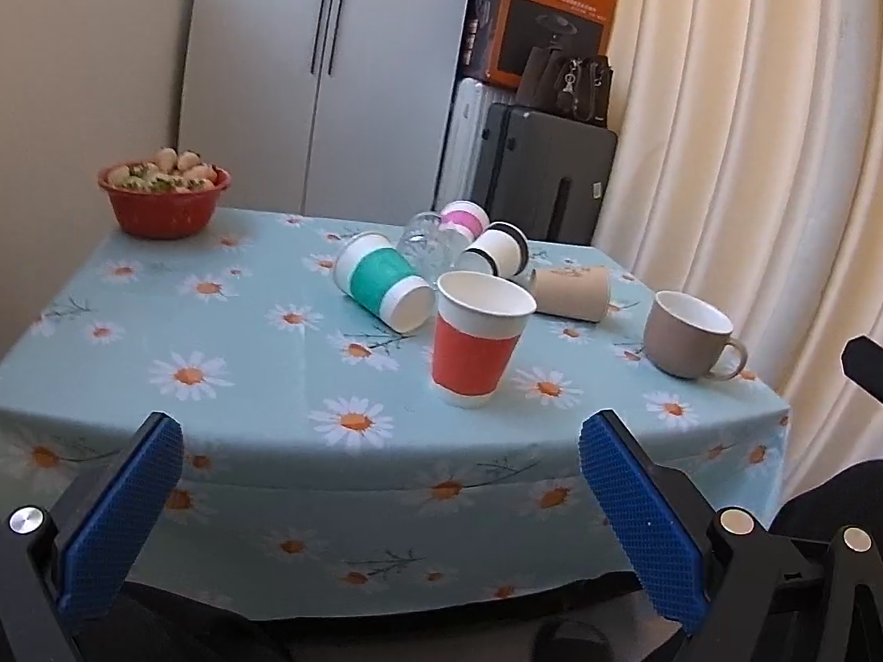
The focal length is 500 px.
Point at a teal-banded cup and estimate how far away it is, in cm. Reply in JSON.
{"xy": [371, 273], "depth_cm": 48.3}
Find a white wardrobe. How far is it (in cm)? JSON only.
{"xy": [326, 26], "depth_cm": 163.6}
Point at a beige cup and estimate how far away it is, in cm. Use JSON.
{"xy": [688, 335], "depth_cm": 44.4}
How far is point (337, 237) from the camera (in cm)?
71.3
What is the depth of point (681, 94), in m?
1.15
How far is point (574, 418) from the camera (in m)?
0.39
